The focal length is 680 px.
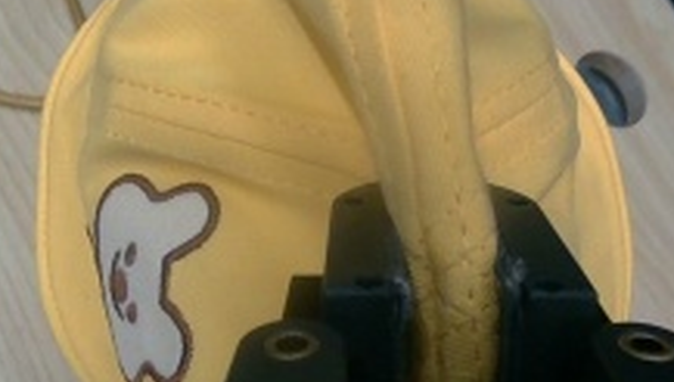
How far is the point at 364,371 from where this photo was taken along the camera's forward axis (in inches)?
3.09

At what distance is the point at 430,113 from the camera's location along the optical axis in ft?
0.277

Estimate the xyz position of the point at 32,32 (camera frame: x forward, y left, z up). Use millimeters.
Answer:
(307, 135, 71)

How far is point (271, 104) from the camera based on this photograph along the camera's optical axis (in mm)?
123

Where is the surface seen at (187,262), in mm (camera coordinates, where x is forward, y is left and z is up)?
(133, 29, -14)

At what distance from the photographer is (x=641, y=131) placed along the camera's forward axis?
387 millimetres

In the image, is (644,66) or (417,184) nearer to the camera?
(417,184)

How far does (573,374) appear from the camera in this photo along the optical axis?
7.7 cm

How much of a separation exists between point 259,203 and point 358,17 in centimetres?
5.2

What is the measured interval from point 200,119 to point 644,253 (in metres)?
0.304

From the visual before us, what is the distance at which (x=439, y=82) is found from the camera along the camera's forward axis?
0.084 metres

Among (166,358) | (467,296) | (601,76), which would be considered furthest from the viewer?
(601,76)

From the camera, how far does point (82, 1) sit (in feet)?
1.045

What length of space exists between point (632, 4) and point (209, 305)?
1.256 feet

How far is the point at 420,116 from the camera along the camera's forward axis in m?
0.085

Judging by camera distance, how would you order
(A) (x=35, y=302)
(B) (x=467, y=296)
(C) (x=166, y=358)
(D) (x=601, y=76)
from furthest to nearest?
(D) (x=601, y=76) → (A) (x=35, y=302) → (C) (x=166, y=358) → (B) (x=467, y=296)

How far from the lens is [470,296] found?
0.279 ft

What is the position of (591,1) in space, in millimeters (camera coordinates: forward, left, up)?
(410, -156, 116)

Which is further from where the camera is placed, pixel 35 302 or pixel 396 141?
pixel 35 302

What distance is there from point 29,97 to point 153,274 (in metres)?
0.190

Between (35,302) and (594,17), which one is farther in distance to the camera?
(594,17)

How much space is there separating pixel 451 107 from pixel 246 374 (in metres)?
0.041
